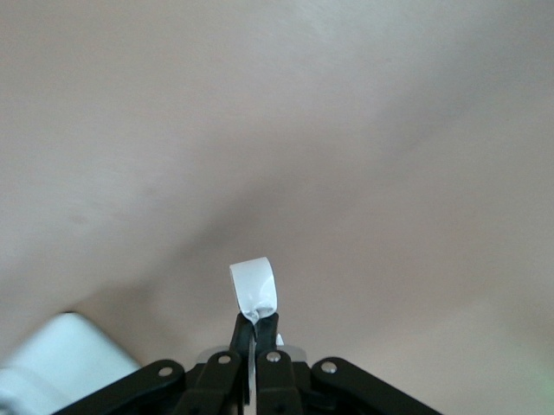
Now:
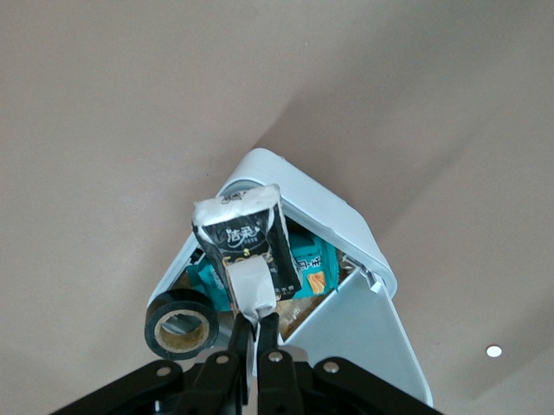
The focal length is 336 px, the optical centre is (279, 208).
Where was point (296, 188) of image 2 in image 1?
[65, 379]
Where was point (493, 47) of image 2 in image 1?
hidden
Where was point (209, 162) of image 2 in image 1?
[35, 308]
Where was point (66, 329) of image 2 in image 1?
out of view
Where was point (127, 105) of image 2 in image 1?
out of view
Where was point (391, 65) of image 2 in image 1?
[187, 282]
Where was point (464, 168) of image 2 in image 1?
hidden
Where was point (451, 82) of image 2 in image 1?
[231, 303]
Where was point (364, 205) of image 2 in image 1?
hidden
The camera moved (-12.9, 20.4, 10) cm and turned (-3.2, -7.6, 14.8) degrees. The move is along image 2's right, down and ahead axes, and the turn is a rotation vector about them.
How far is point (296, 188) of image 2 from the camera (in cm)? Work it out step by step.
Same point in image 1: (65, 379)
Lens distortion: small
With the camera's turn undone = (65, 379) rotated by (3.2, 7.6, -14.8) degrees = (170, 385)
Disparity in y = 385 - 188 = 197 px
Pixels from centre = 385 - 208 = 177 px
Depth = (focal length * move down - pixels from centre * move ahead) / disparity = (336 * 20.4 - 177 * 10) / 197 = (6854.4 - 1770) / 197 = 5084.4 / 197 = 25.8 cm
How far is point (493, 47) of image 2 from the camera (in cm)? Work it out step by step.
Same point in image 1: hidden, so can't triangulate
Depth ~ 28.2 cm
